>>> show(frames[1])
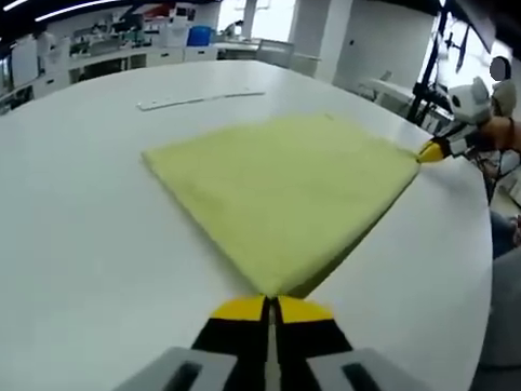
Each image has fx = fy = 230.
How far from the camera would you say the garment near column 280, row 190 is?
8.6 inches
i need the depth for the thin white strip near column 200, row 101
17.3 inches
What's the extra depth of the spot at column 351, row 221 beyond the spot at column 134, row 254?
1.9 inches
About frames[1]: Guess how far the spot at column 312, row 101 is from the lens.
21.2 inches
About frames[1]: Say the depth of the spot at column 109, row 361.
3.3 inches
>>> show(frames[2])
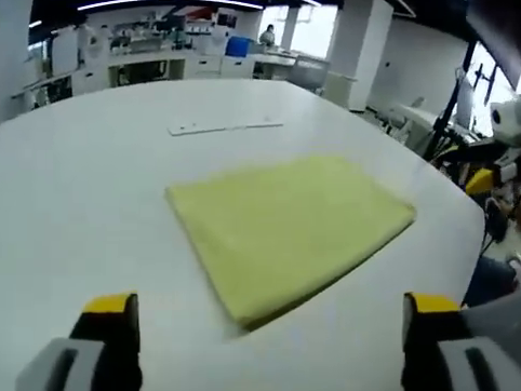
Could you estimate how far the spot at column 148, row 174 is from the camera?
13.7 inches
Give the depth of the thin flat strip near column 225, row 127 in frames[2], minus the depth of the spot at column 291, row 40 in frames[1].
-129.5 inches
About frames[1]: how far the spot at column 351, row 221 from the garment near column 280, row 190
2.9 inches
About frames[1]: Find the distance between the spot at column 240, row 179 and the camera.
8.8 inches
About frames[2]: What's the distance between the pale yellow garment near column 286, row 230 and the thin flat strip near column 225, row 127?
13.4 inches
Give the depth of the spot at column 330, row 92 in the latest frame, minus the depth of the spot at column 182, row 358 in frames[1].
144.9 inches
